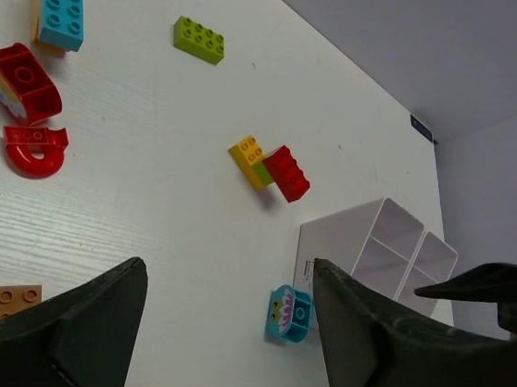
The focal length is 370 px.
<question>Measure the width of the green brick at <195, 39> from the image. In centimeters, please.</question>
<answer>Roughly 3.6 cm.</answer>
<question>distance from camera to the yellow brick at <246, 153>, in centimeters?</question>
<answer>Roughly 45.8 cm.</answer>
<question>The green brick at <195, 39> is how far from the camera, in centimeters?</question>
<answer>Close to 44.2 cm.</answer>
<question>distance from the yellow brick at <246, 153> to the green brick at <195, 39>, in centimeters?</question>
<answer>Looks like 15.1 cm.</answer>
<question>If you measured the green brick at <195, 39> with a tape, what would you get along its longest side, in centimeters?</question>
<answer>I'd say 6.5 cm.</answer>
